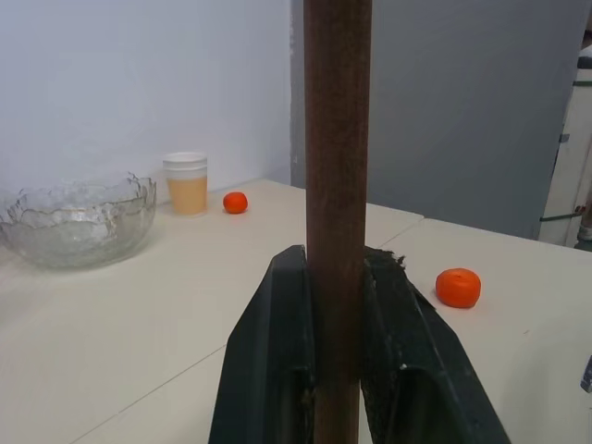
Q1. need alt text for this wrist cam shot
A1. A gripper's dark fingers at an upright rod, above a pale table with a glass bowl, a cup and small round objects.

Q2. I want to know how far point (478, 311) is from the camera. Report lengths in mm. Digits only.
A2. 372

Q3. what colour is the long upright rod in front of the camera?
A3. The rod is dark brown.

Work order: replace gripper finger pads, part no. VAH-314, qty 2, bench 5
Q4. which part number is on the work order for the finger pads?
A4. VAH-314

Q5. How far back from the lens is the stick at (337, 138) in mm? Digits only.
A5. 67

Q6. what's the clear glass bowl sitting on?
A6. the pale tabletop

